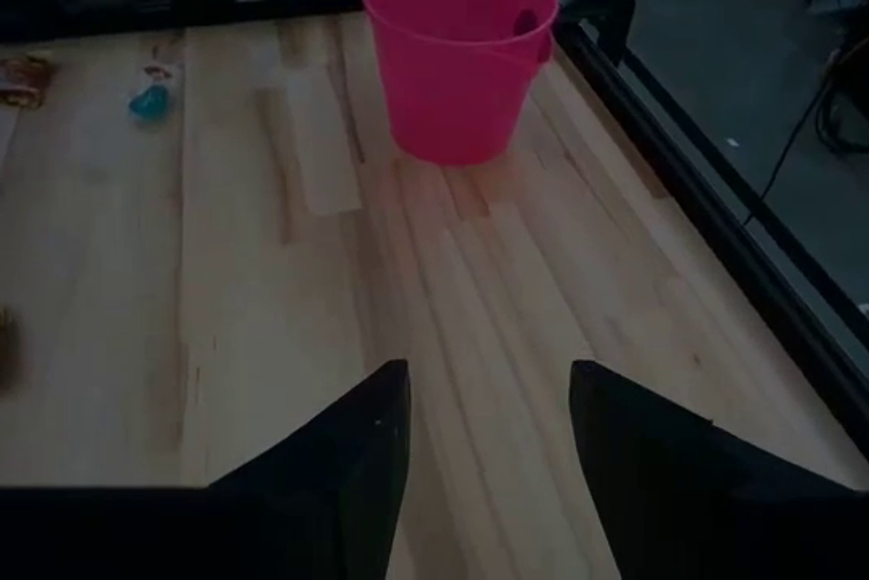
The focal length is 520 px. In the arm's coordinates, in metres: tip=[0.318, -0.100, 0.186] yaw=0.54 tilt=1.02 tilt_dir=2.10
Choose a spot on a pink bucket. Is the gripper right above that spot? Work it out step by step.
Pink bucket: pixel (464, 49)
Spot straight below the gripper: (458, 564)
Offset right in the image ≈ 0.003 m
Offset up in the image ≈ 0.283 m
Image right, in the arm's axes = (cos(yaw), sin(yaw)) = (cos(0.54), sin(0.54)) = (0.858, 0.514)
Image up, in the arm's axes = (-sin(yaw), cos(yaw)) = (-0.514, 0.858)
Move = offset right · image right + offset up · image up = 0.003 · (0.858, 0.514) + 0.283 · (-0.514, 0.858) = (-0.143, 0.244) m
New position = tip + move = (0.318, -0.100) + (-0.143, 0.244) = (0.175, 0.144) m
Length of the move = √((-0.143)² + 0.244²) = 0.283 m
Lined up (within 0.02 m)? 0.283 ≥ 0.02, so no
